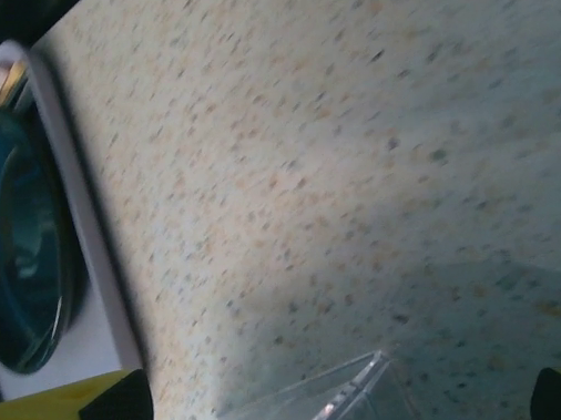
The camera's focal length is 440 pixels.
How far in the gripper's pointing direction does the dish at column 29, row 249 lie beyond the fingertips?
Answer:
14.4 cm
What side-to-side motion aligns the claw with the dish?
Answer:
left: 17.5 cm
